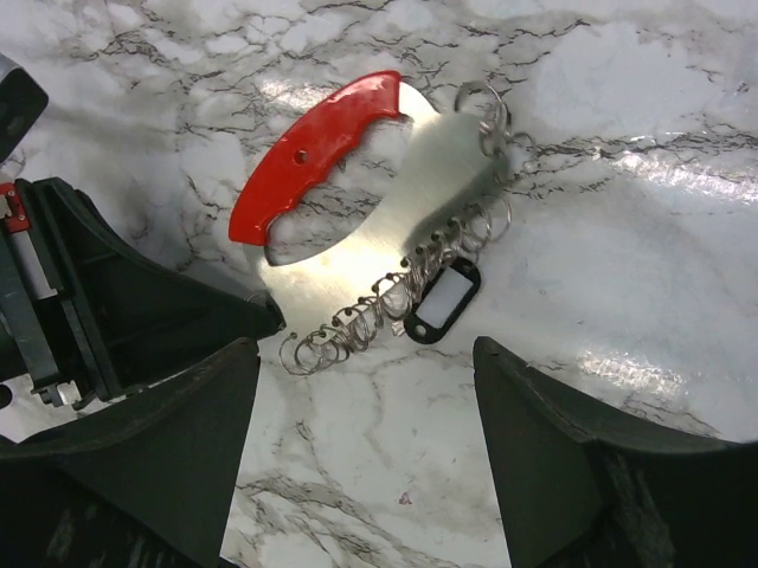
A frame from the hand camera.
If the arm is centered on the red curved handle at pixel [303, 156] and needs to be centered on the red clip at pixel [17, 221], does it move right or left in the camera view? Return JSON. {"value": "left"}
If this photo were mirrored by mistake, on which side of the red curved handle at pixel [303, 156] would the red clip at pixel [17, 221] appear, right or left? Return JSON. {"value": "right"}
